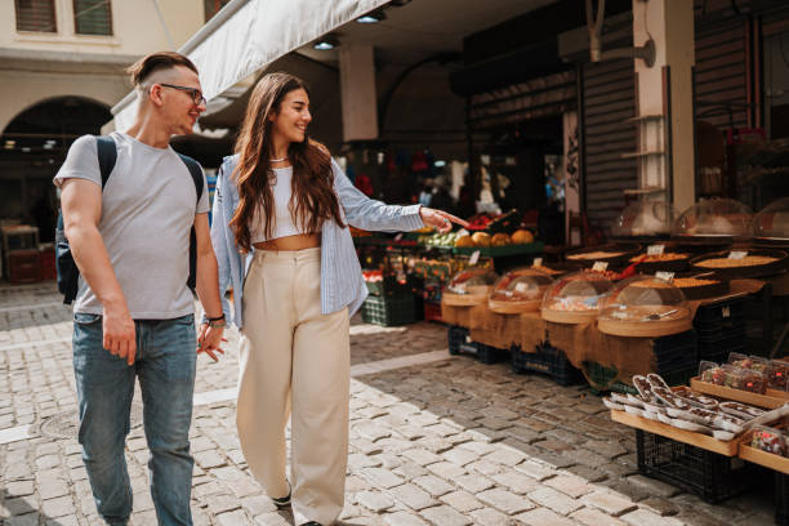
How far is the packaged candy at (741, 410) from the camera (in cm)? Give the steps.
Opposite edges: (718, 403), (759, 416)
Actual size ≈ 23.9 cm
Size in the image = √((759 - 718)² + (416 - 403)²) = 43 px
Focal length ≈ 660 px
Distance from the camera = focal length · actual size / size in the image = 660 · 23.9 / 43 = 366.8 cm
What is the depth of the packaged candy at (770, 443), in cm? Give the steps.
Opposite edges: (751, 437), (788, 444)
Actual size ≈ 18.7 cm
Size in the image = √((788 - 751)² + (444 - 437)²) = 38 px
Distance from the camera = focal length · actual size / size in the image = 660 · 18.7 / 38 = 324.8 cm
